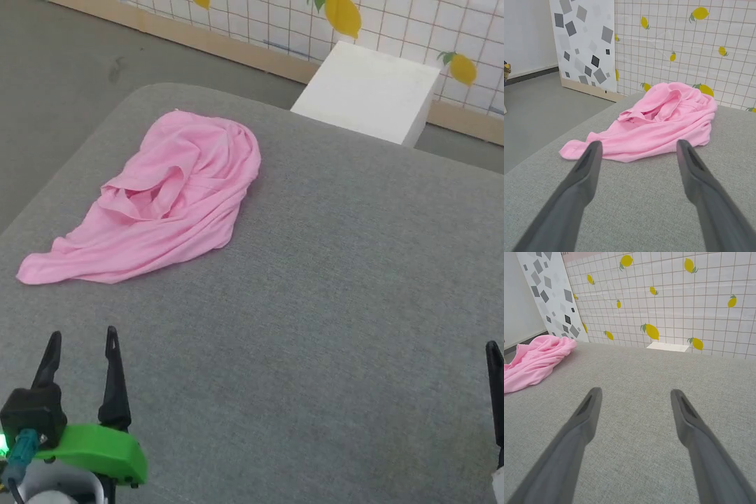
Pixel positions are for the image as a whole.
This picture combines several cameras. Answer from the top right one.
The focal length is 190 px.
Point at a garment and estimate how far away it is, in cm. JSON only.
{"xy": [652, 124], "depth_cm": 31.7}
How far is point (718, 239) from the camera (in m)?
0.06
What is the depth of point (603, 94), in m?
1.34
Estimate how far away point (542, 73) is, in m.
1.80
